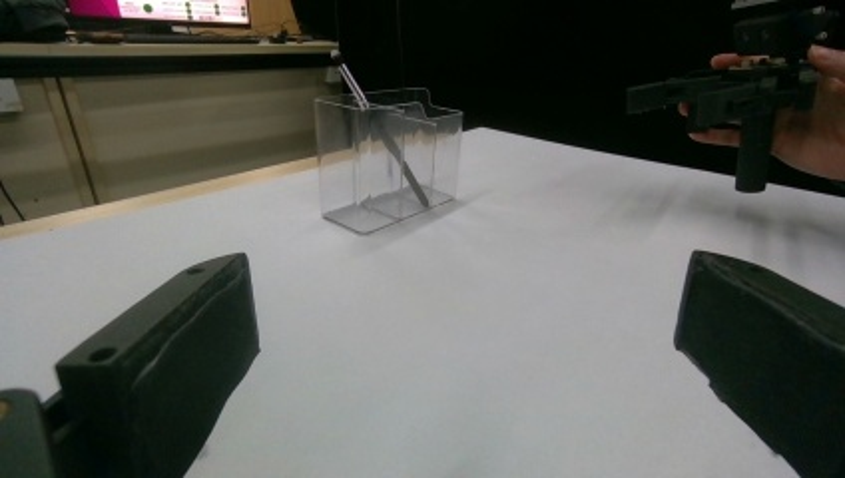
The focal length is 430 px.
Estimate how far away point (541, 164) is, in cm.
55.5
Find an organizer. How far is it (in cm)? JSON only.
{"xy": [389, 144], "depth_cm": 33.8}
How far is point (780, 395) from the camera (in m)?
0.066
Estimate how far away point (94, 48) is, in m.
1.129
